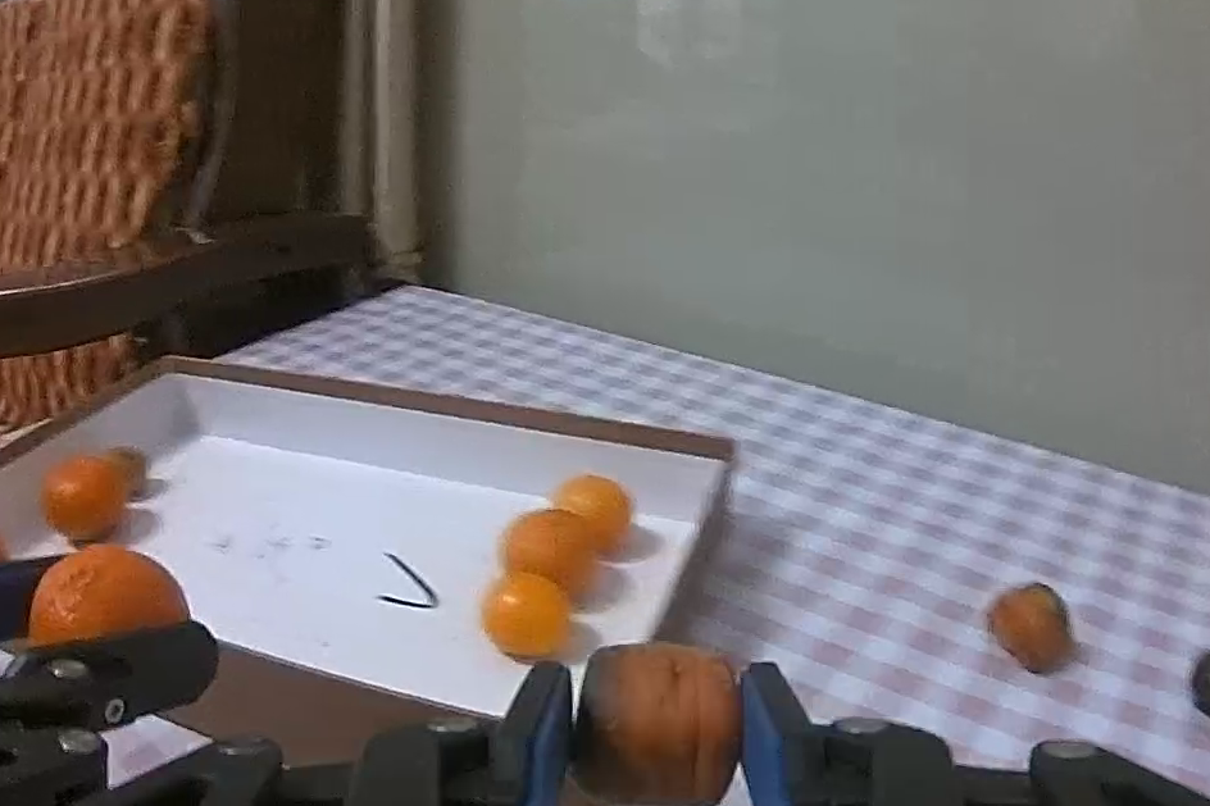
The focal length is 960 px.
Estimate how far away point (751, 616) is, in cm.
37.9
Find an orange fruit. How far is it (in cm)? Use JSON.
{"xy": [91, 592], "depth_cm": 18.2}
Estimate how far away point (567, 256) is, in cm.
75.9
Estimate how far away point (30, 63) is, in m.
0.90
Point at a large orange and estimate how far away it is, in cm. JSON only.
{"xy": [554, 546], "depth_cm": 36.5}
